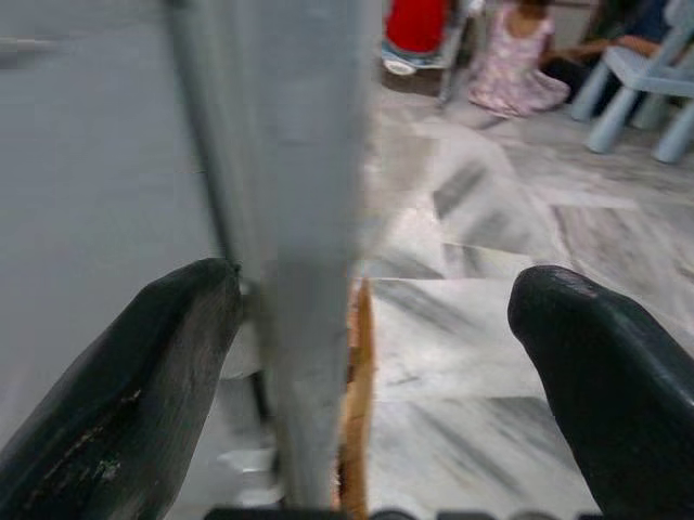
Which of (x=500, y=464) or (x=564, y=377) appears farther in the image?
(x=500, y=464)

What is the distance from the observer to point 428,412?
2.897 ft

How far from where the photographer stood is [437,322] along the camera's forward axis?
1.026m

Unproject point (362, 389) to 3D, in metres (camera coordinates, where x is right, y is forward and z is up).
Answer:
(0.026, 0.850, -0.249)

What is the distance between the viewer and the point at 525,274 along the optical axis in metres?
0.099

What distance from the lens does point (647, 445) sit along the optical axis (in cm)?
6.4

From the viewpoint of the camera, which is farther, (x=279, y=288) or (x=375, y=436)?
(x=375, y=436)

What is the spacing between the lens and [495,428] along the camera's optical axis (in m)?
0.874

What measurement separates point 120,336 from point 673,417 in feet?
0.267

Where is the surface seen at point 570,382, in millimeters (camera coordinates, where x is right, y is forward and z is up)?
(40, 80, -22)

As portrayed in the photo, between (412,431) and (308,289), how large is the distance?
0.821m

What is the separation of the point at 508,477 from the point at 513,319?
33.70 inches

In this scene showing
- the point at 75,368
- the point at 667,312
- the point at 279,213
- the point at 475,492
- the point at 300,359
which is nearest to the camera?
the point at 75,368

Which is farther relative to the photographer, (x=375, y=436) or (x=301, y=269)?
(x=375, y=436)

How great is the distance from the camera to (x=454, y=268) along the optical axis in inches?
45.26

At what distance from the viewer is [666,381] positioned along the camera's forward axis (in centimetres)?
6.2

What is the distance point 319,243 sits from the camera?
106mm

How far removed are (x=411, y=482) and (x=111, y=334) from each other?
2.765 ft

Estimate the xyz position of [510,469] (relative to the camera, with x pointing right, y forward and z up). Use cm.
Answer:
(30.4, 82.7, -39.5)

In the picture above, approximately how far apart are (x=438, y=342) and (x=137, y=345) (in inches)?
38.17

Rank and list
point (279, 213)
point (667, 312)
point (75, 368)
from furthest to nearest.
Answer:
point (667, 312), point (279, 213), point (75, 368)

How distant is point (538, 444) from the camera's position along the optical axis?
0.861 meters

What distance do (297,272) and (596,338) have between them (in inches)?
2.59
